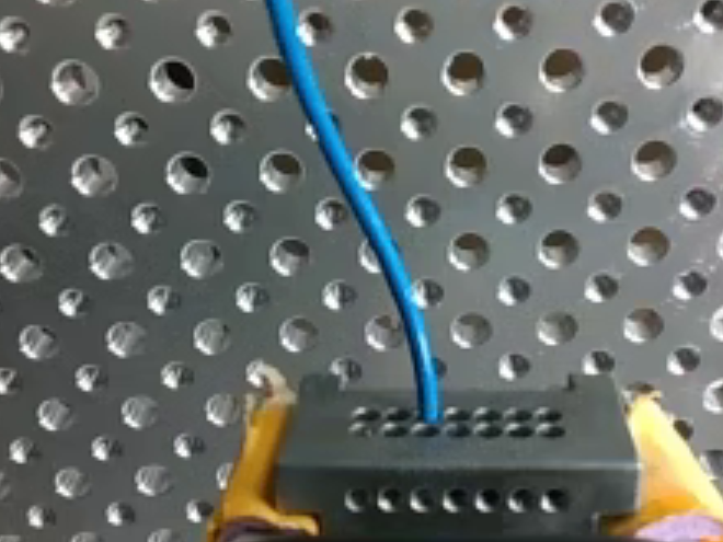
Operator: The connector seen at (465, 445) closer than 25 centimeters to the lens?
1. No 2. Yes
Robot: 2
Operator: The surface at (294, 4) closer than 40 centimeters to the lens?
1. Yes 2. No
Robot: 1
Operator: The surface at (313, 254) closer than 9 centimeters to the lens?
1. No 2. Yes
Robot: 1
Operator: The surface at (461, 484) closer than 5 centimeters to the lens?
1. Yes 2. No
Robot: 2
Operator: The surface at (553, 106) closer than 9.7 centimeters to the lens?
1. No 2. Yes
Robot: 1
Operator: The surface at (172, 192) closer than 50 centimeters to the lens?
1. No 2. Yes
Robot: 2
